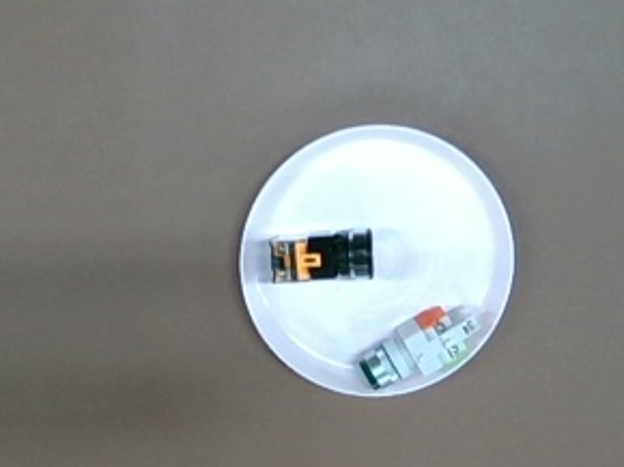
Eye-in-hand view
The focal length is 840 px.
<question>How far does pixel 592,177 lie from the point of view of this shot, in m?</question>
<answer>0.579 m</answer>
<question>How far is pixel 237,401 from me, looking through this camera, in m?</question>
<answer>0.586 m</answer>
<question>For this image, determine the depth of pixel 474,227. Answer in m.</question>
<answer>0.576 m</answer>
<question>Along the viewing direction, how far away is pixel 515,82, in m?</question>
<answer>0.571 m</answer>
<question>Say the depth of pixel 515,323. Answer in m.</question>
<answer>0.588 m</answer>
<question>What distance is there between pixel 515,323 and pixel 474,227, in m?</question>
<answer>0.076 m</answer>
